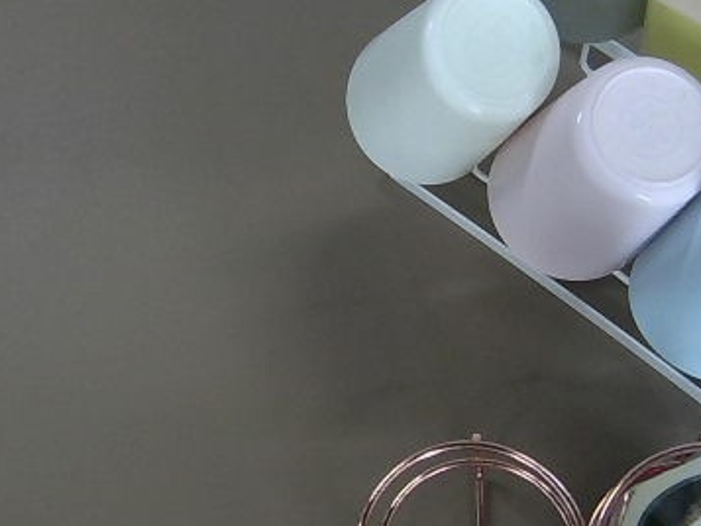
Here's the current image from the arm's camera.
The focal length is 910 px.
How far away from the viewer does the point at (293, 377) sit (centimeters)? Its depth is about 48.9 cm.
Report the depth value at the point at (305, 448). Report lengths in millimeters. It's roughly 475 mm from the lens.
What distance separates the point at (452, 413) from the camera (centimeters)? 47.2 cm from the camera.
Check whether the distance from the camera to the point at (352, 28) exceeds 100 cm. No.
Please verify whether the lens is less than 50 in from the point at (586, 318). Yes.
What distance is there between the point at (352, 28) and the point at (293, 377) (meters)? My estimate is 0.212 m.
